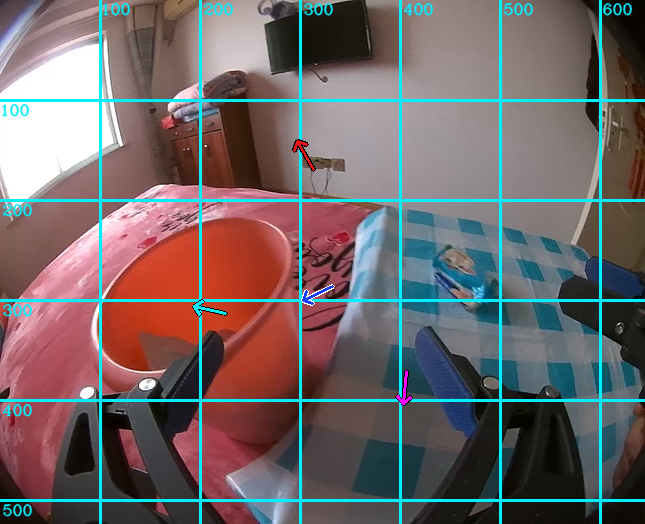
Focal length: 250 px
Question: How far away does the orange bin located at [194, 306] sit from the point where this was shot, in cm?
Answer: about 29.8 cm

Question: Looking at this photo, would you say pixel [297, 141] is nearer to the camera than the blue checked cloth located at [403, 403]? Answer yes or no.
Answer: no

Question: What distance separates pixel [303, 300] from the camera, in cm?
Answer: about 48.4 cm

